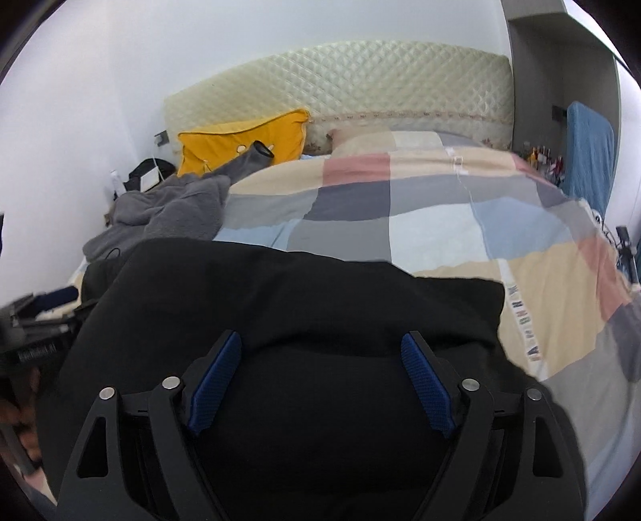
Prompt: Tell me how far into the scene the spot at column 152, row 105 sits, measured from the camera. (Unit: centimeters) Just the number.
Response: 99

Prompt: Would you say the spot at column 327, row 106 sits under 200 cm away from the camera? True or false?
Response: true

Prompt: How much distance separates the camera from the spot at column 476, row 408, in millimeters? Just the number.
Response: 56

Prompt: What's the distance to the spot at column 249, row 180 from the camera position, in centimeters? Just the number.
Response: 67

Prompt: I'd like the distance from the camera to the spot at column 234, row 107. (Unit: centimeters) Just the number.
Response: 92

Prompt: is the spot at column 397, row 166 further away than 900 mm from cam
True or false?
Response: false

